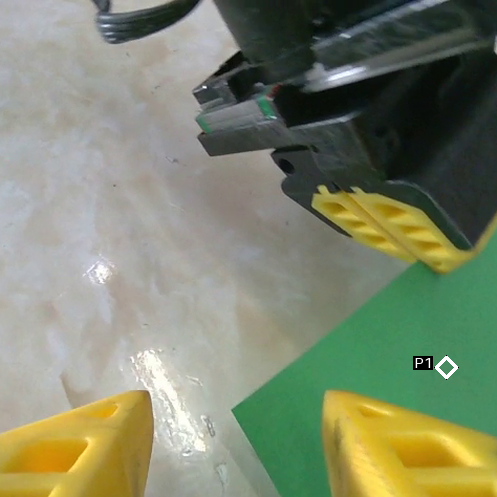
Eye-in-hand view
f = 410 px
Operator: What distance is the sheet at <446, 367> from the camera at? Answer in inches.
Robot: 6.1 inches
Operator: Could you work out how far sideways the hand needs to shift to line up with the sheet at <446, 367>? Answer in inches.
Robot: right by 3.1 inches
